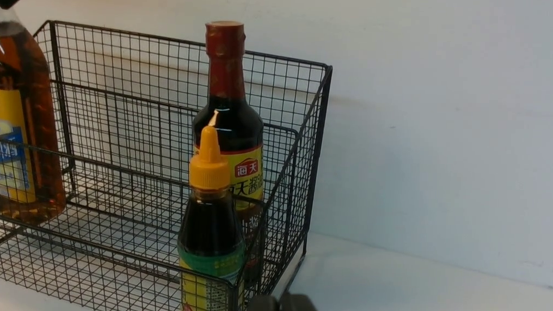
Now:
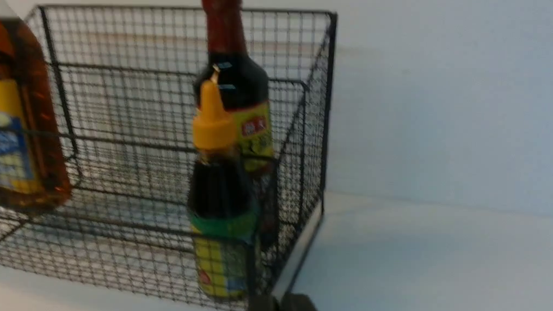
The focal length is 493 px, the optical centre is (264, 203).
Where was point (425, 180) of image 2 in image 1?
[404, 227]
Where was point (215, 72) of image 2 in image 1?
[214, 115]
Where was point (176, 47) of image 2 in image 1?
[178, 77]
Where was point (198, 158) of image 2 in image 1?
[192, 195]
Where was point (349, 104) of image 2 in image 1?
[338, 149]
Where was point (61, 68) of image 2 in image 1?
[65, 86]
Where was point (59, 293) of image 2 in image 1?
[44, 308]
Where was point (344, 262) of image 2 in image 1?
[321, 301]
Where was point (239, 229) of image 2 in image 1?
[225, 267]
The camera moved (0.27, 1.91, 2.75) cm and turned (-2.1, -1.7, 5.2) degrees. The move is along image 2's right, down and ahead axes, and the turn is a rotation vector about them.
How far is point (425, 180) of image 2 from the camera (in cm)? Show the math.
Match in image 1: (404, 227)
Lens distortion: small
Corrected for the turn = (404, 227) rotated by (2.1, 1.7, -5.2) degrees = (421, 196)
Disparity in y = 196 - 180 = 16 px
Pixels from centre = 196 - 203 = -7 px
Depth = (focal length · move down - pixels from centre · move ahead) / disparity = (493 · 1.91 - (-7) · 2.75) / 16 = (941.63 - (-19.25)) / 16 = 960.88 / 16 = 60.1 cm
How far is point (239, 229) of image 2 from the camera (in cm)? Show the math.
Match in image 1: (225, 267)
Lens distortion: small
Corrected for the turn = (225, 267) rotated by (2.1, 1.7, -5.2) degrees = (245, 251)
Disparity in y = 251 - 229 = 22 px
Pixels from centre = 251 - 203 = 48 px
Depth = (focal length · move down - pixels from centre · move ahead) / disparity = (493 · 1.91 - 48 · 2.75) / 22 = (941.63 - 132) / 22 = 809.63 / 22 = 36.8 cm
